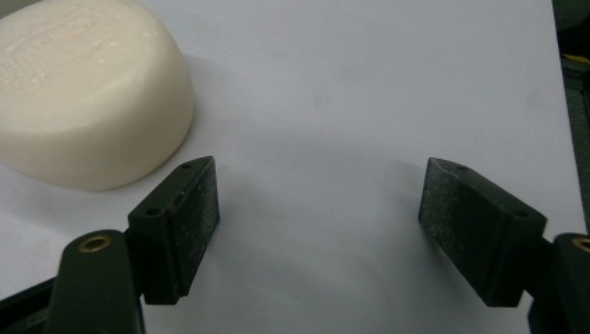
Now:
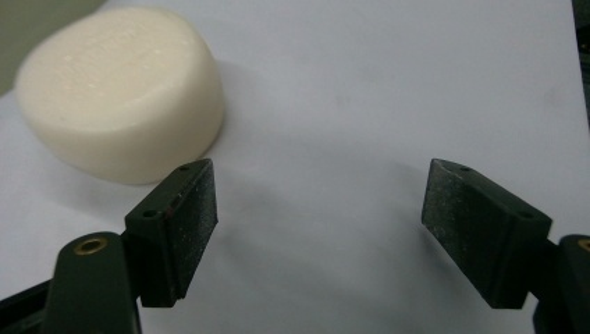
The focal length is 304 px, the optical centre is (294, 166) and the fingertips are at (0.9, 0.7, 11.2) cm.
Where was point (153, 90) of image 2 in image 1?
[109, 86]
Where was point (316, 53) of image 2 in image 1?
[294, 50]
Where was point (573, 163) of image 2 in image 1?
[559, 164]
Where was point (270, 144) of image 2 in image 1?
[246, 145]
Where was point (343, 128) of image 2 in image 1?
[324, 128]
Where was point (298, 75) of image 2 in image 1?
[275, 73]
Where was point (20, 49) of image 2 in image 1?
out of view
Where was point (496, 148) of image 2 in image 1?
[485, 149]
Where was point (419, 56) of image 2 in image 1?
[403, 55]
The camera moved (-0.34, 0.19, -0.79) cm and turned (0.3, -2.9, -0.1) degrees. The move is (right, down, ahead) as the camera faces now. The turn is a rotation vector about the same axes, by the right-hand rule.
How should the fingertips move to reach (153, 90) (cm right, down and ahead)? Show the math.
Match in image 1: (109, 86)
Lens distortion: small
With the camera's turn undone = (109, 86) rotated by (-0.3, 2.9, 0.1) degrees = (130, 90)
Shift in x = 130 - 153 = -23 px
Pixels from centre = 130 - 294 = -164 px
Depth = (focal length * move right - pixels from centre * move ahead) / shift = (304 * (-0.34) - (-164) * (-0.79)) / (-23) = (-103.36 - 129.56) / (-23) = -232.92 / (-23) = 10.1 cm
Right of the camera = (x - centre x) * depth / focal length = (153 - 294) * 10.1 / 304 = -4.7 cm
Down from the camera = (y - centre y) * depth / focal length = (90 - 166) * 10.1 / 304 = -2.5 cm
Offset = (right, down, depth) - fingertips = (-4.7, -2.5, 10.1) - (0.9, 0.7, 11.2) = (-5.6, -3.2, -1.1) cm
Between the fingers? no
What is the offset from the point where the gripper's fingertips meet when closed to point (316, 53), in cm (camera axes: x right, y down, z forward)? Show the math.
Match in image 1: (294, 50)
Lens distortion: small
With the camera's turn undone = (294, 50) rotated by (-0.3, 2.9, 0.1) degrees = (310, 52)
Shift in x = 310 - 316 = -6 px, too small to triangulate
Depth by eye ≈ 15.0 cm
Right of the camera = (x - centre x) * depth / focal length = (316 - 294) * 15.0 / 304 = 1.1 cm
Down from the camera = (y - centre y) * depth / focal length = (53 - 166) * 15.0 / 304 = -5.6 cm
Offset = (right, down, depth) - fingertips = (1.1, -5.6, 15.0) - (0.9, 0.7, 11.2) = (0.2, -6.3, 3.8) cm
Between the fingers? no
